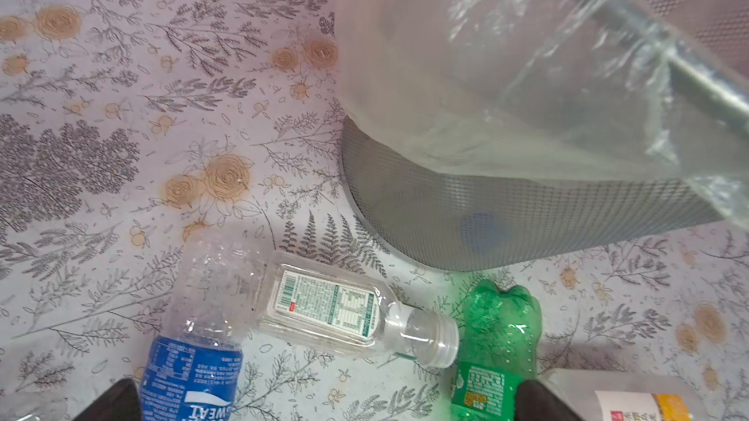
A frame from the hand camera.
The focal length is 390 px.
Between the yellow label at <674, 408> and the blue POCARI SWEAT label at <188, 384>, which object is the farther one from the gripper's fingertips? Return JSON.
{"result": "yellow label"}
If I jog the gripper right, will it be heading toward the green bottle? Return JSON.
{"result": true}
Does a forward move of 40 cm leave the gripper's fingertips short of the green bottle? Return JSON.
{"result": false}
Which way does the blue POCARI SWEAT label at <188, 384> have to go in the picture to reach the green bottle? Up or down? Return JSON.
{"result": "up"}
